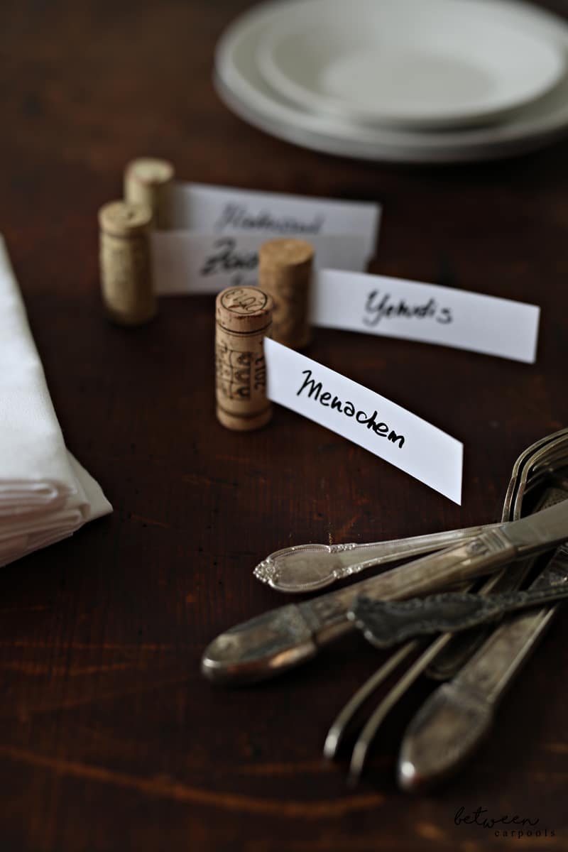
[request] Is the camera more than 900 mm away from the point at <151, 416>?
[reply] no
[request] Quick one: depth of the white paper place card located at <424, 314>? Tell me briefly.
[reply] 442 mm.
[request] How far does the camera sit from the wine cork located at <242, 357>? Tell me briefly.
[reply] Roughly 391 mm from the viewpoint.
